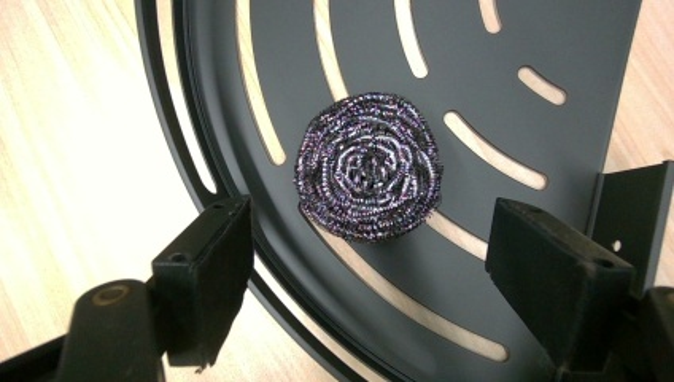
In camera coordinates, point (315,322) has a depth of 16.5 centimeters.
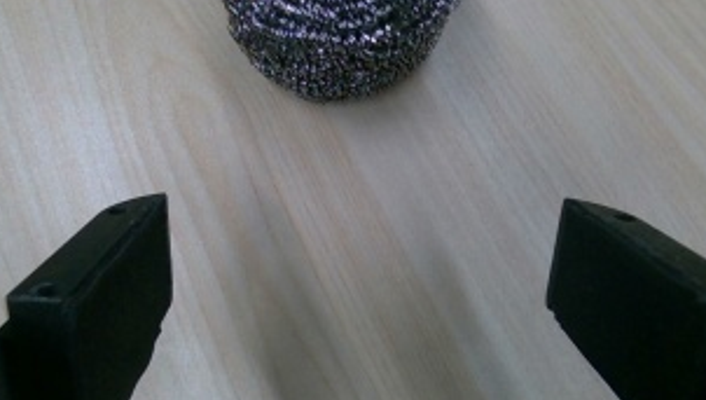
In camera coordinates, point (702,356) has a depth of 6.8 centimeters.
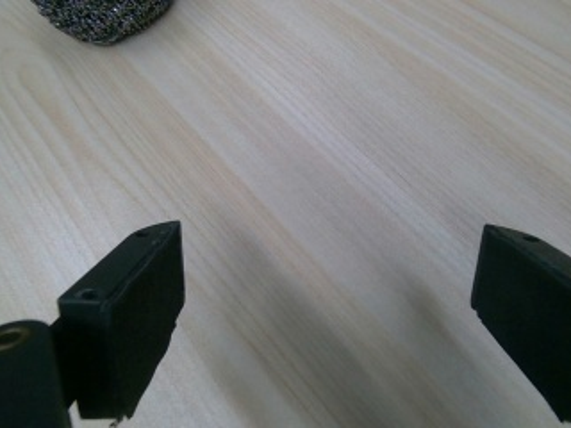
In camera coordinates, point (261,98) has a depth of 15.0 centimeters.
